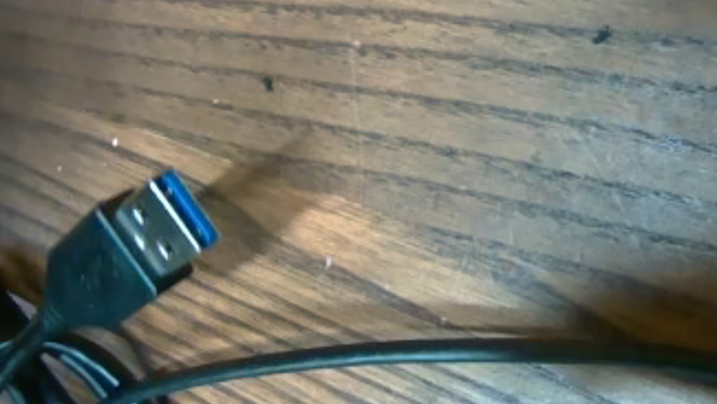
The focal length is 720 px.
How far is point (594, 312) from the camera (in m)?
0.111
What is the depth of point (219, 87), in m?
0.132
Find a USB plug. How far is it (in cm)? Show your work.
Position in the image: (120, 257)
Opposite edges: (89, 215), (150, 301)
Apparent size = √((150 - 89)² + (301 - 215)²) = 105 px
Real size ≈ 1.6 cm
Depth = focal length × real size / apparent size = 720 × 1.6 / 105 = 11.0 cm
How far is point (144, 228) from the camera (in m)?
0.102
